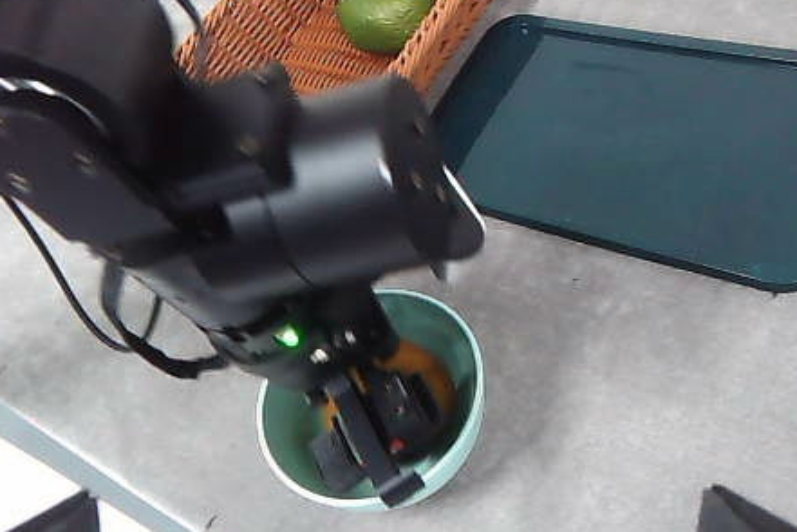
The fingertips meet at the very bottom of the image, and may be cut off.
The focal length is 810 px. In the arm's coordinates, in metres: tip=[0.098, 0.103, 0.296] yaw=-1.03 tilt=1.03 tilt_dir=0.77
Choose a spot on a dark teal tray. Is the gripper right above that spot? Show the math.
Dark teal tray: at (703, 156)
Where the gripper would land: below the picture
Error right in the picture ~ 0.091 m
Error up in the picture ~ 0.308 m
Picture right, in the arm's axes = (cos(yaw), sin(yaw)) = (cos(-1.03), sin(-1.03)) = (0.515, -0.857)
Picture up, in the arm's axes = (-sin(yaw), cos(yaw)) = (0.857, 0.515)
Move = error right * picture right + error up * picture up = 0.091 * (0.515, -0.857) + 0.308 * (0.857, 0.515) = (0.311, 0.081) m
Goal = tip + move = (0.098, 0.103) + (0.311, 0.081) = (0.409, 0.184) m
Length of the move = sqrt(0.311**2 + 0.081**2) = 0.321 m
Lined up (within 0.02 m)? 0.321 >= 0.02, so no
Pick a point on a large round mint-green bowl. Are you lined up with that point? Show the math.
Large round mint-green bowl: at (427, 321)
Where the gripper would land: below the picture
Error right in the picture ~ -0.068 m
Error up in the picture ~ 0.201 m
Picture right, in the arm's axes = (cos(yaw), sin(yaw)) = (cos(-1.03), sin(-1.03)) = (0.515, -0.857)
Picture up, in the arm's axes = (-sin(yaw), cos(yaw)) = (0.857, 0.515)
Move = error right * picture right + error up * picture up = -0.068 * (0.515, -0.857) + 0.201 * (0.857, 0.515) = (0.137, 0.162) m
Goal = tip + move = (0.098, 0.103) + (0.137, 0.162) = (0.235, 0.265) m
Length of the move = sqrt(0.137**2 + 0.162**2) = 0.212 m
Lined up (within 0.02 m)? 0.212 >= 0.02, so no
